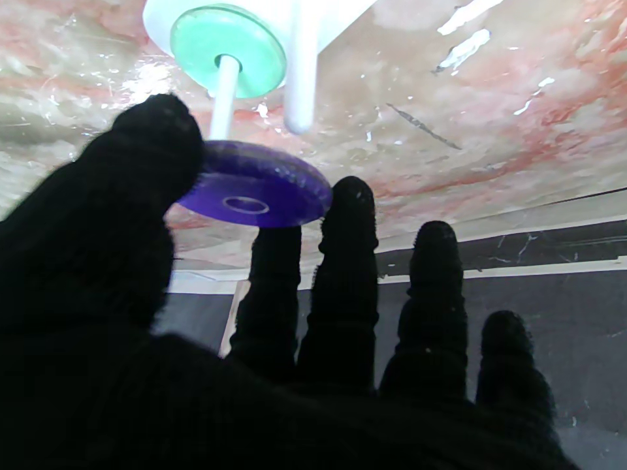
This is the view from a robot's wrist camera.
* **estimated depth of the point at (562,141):** 32.0 cm
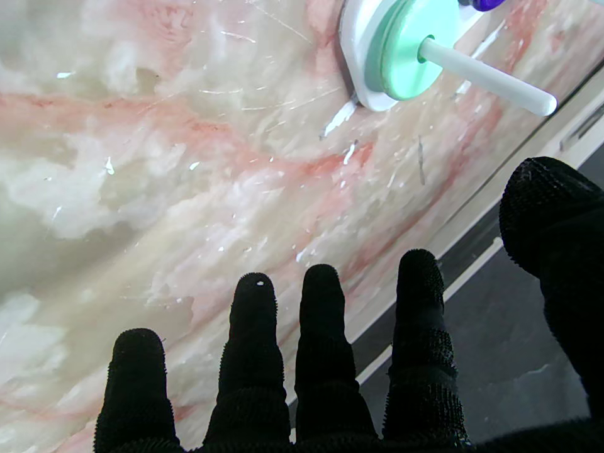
* **estimated depth of the point at (186,236):** 20.1 cm
